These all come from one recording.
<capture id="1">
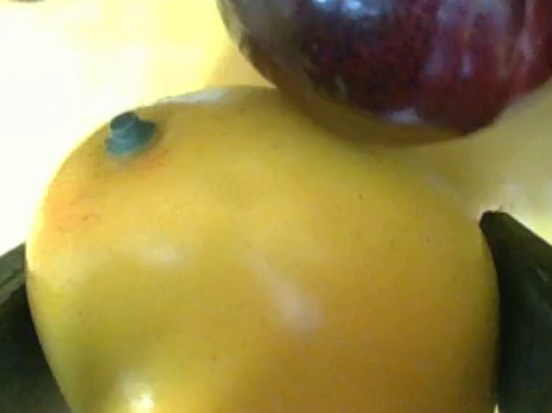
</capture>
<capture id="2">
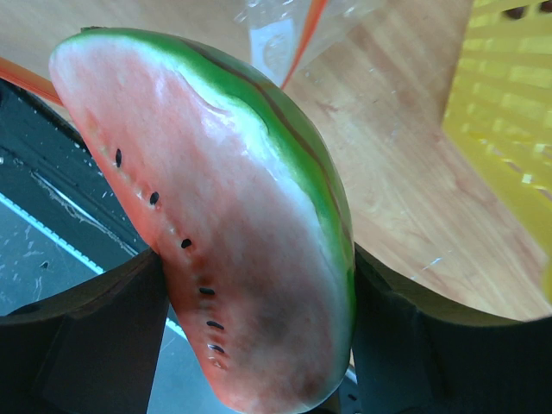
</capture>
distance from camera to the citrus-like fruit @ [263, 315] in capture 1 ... 9.6 centimetres
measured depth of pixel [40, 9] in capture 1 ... 13.6 centimetres
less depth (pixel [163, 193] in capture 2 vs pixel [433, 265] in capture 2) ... pixel [163, 193] in capture 2
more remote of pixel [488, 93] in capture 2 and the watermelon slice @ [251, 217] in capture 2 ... pixel [488, 93] in capture 2
